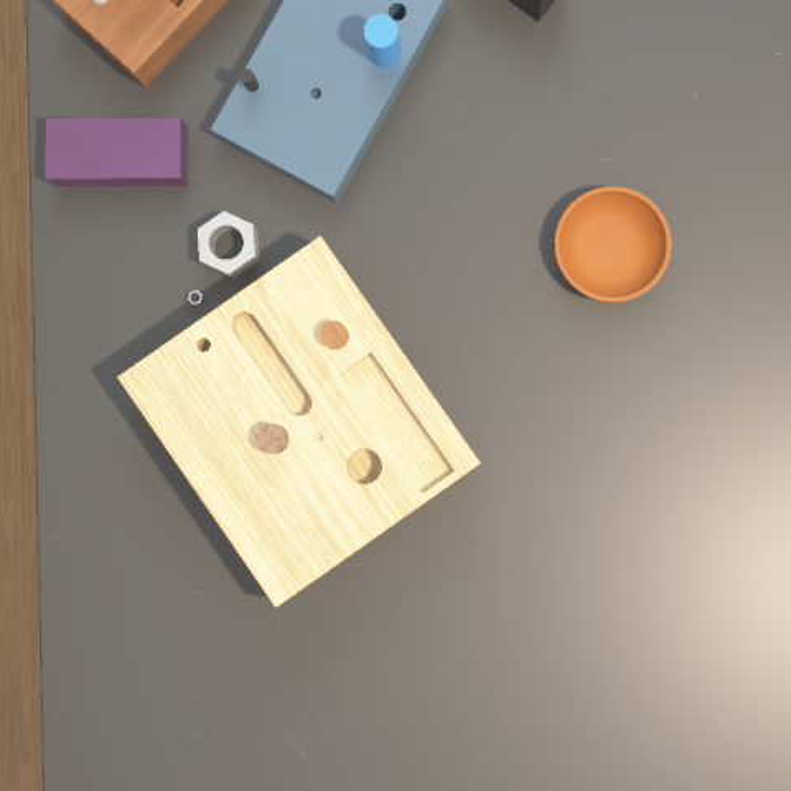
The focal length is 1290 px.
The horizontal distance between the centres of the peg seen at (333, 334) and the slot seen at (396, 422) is 7 centimetres.
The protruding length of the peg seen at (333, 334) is 1 centimetre.
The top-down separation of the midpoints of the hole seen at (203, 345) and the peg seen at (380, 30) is 24 centimetres.
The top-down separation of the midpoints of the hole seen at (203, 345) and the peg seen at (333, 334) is 9 centimetres.
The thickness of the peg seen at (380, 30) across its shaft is 2 centimetres.
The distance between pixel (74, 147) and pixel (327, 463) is 29 centimetres.
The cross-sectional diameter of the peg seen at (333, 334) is 2 centimetres.
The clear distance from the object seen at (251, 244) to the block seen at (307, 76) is 4 centimetres.
